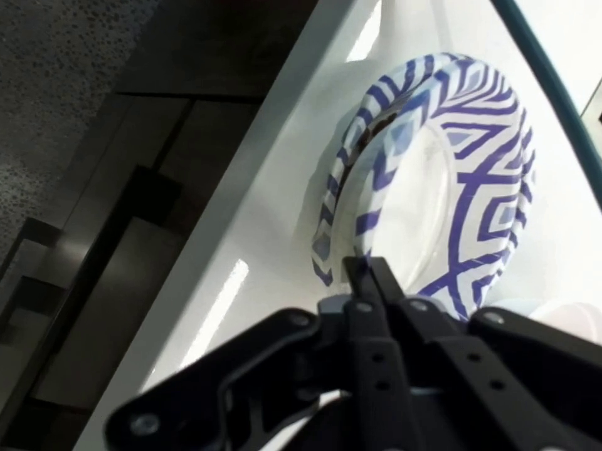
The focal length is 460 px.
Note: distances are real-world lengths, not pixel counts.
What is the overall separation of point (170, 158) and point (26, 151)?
2.320ft

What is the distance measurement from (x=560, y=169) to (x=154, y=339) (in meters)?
0.301

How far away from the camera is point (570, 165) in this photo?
34.6cm

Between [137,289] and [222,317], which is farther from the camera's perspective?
[137,289]

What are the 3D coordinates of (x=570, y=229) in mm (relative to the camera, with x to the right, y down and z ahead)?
(211, 3, 368)

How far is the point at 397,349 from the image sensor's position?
0.334ft

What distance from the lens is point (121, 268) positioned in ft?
1.029

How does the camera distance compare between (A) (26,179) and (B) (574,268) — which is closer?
(B) (574,268)

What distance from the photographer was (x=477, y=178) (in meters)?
0.233

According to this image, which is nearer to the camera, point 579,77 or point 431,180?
point 431,180

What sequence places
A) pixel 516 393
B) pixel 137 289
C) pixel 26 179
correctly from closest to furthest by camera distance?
pixel 516 393 → pixel 137 289 → pixel 26 179

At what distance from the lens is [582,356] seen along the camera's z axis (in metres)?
0.106

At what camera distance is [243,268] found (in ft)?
0.777

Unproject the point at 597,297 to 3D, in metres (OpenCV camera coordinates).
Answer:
(0.260, 0.063, 0.414)

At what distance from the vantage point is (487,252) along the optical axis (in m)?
0.236

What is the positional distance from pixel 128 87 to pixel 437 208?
61.7 cm

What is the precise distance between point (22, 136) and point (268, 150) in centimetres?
87.5

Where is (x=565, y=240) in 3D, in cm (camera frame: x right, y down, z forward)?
(20.8, 1.2, 37.0)

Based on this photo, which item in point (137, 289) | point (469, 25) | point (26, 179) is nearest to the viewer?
point (469, 25)

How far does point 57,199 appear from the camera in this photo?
0.857m

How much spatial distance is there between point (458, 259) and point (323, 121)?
9.9cm

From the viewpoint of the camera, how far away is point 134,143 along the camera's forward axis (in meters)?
0.509

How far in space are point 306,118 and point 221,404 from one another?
0.550 feet
